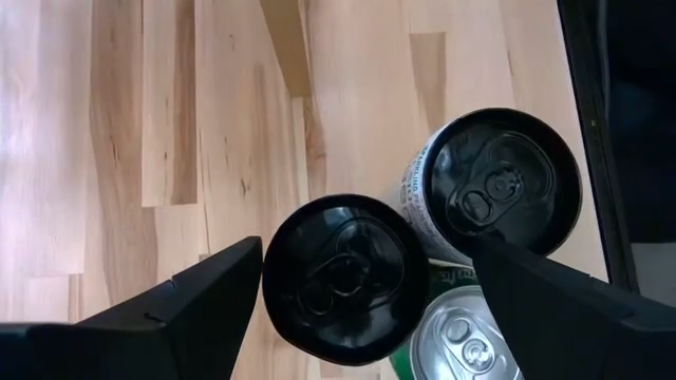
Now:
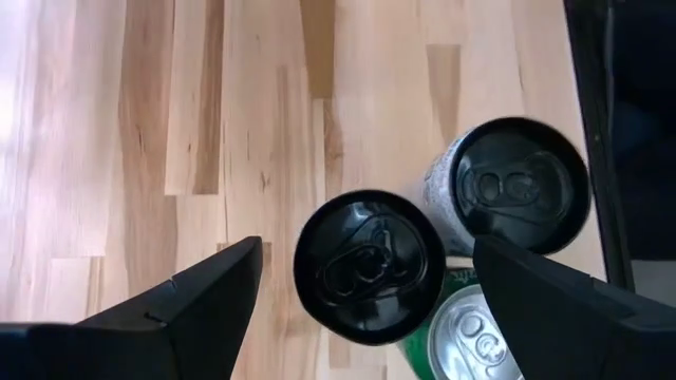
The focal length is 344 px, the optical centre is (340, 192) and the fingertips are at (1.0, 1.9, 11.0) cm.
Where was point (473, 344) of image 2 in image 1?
[460, 350]
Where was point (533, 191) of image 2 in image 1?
[516, 186]
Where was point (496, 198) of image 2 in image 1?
[478, 202]
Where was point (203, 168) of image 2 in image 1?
[180, 177]
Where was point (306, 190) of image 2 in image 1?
[289, 195]
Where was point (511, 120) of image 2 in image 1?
[493, 113]
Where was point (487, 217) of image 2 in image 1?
[467, 221]
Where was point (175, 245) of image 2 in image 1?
[156, 258]
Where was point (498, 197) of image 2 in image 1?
[479, 200]
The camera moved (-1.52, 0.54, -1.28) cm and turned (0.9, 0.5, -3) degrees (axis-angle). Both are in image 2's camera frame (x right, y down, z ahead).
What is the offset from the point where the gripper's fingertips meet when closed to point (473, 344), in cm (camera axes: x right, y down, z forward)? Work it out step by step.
Same point in image 1: (460, 350)
Lens distortion: small
Without the rotation = (460, 350) rotated by (-0.9, -0.5, 3) degrees = (449, 362)
Parallax in x = 449 - 473 = -24 px
Pixels from centre = 449 - 340 = 109 px
Depth = (focal length × move right - pixels from centre × move ahead) / parallax = (344 × (-1.52) - 109 × (-1.28)) / (-24) = (-522.88 - (-139.52)) / (-24) = -383.36 / (-24) = 16.0 cm
Right of the camera ≈ 6.3 cm
Down from the camera ≈ 7.2 cm
Offset = (right, down, depth) - fingertips = (6.3, 7.2, 16.0) - (1.0, 1.9, 11.0) = (5.3, 5.3, 5.0) cm
Between the fingers? no
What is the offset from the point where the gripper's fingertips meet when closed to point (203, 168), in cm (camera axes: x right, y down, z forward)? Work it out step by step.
Same point in image 1: (180, 177)
Lens distortion: small
Without the rotation = (180, 177) rotated by (-0.9, -0.5, 3) degrees = (177, 174)
Parallax in x = 177 - 203 = -26 px
Pixels from centre = 177 - 340 = -163 px
Depth = (focal length × move right - pixels from centre × move ahead) / parallax = (344 × (-1.52) - (-163) × (-1.28)) / (-26) = (-522.88 - 208.64) / (-26) = -731.52 / (-26) = 28.1 cm
Right of the camera = (x - centre x) × depth / focal length = (203 - 340) × 28.1 / 344 = -11.2 cm
Down from the camera = (y - centre y) × depth / focal length = (168 - 192) × 28.1 / 344 = -2.0 cm
Offset = (right, down, depth) - fingertips = (-11.2, -2.0, 28.1) - (1.0, 1.9, 11.0) = (-12.2, -3.9, 17.1) cm
Between the fingers? no
